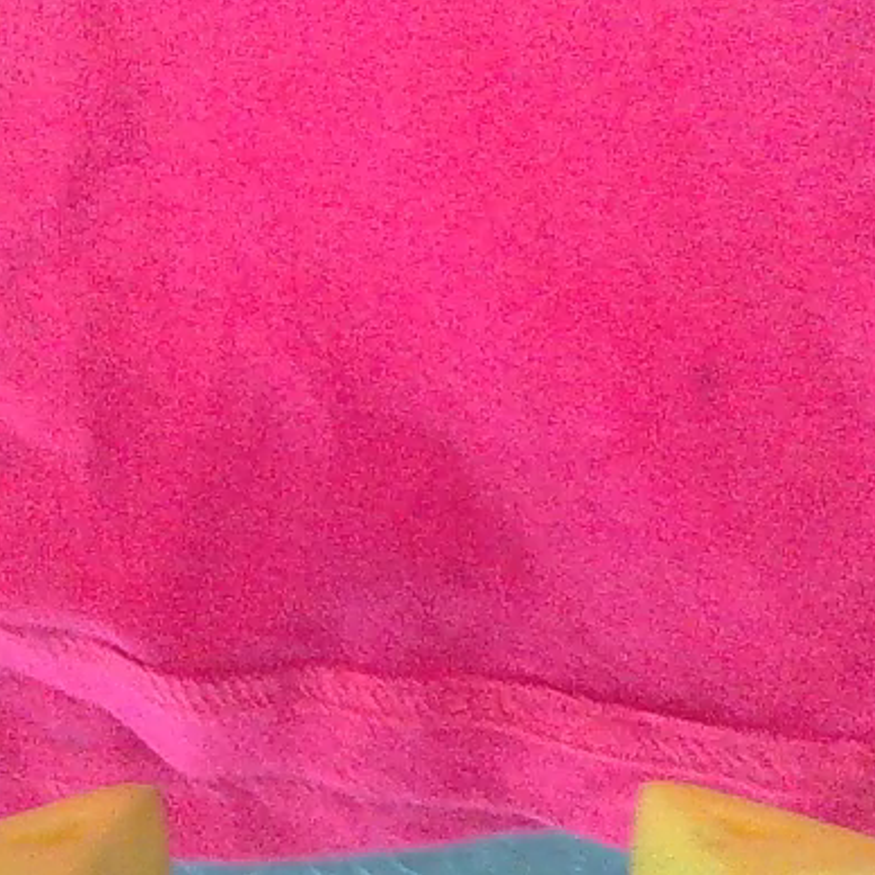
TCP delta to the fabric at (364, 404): left: 0 inches / up: 1 inch / forward: 2 inches
